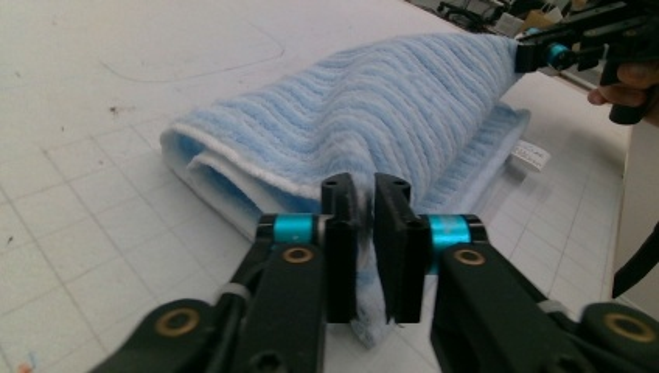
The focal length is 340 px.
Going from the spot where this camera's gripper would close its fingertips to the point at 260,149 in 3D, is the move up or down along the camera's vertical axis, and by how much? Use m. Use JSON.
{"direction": "up", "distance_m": 0.024}

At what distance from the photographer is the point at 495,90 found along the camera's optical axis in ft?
0.75

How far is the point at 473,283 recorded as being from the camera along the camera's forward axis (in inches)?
2.35

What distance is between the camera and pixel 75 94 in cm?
18.8

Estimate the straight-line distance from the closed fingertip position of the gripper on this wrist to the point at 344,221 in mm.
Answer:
37

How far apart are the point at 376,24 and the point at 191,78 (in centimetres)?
27.9

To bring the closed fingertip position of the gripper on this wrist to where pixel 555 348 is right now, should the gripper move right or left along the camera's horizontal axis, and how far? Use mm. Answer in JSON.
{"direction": "right", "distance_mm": 21}

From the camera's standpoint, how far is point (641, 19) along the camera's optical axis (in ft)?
0.79

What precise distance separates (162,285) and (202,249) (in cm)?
2.1

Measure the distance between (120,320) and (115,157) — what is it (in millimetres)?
84

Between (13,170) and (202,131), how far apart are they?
0.09 meters

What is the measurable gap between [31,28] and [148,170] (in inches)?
6.24

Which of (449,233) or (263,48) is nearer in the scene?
(449,233)

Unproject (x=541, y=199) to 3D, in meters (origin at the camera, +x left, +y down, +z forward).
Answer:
(-0.148, 0.009, 0.235)

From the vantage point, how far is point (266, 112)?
0.553 ft

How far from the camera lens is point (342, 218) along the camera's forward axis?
7.8 cm

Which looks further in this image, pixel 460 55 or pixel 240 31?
pixel 240 31

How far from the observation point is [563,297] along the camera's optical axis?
6.87 inches

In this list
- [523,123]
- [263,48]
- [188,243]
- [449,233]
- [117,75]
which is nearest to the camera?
[449,233]

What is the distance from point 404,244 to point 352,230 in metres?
0.01

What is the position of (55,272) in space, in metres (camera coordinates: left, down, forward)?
(0.098, 0.031, 0.119)

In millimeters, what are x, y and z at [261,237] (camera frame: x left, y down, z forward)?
(16, 12, 80)

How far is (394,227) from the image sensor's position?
0.08 m

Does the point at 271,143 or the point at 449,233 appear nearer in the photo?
the point at 449,233

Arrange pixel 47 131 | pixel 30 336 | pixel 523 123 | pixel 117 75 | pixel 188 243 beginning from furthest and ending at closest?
pixel 523 123 > pixel 117 75 > pixel 47 131 > pixel 188 243 > pixel 30 336

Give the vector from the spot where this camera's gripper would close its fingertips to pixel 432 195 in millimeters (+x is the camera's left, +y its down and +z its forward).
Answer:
(-48, -3, 75)

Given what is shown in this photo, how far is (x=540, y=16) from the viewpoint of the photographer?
2511 mm
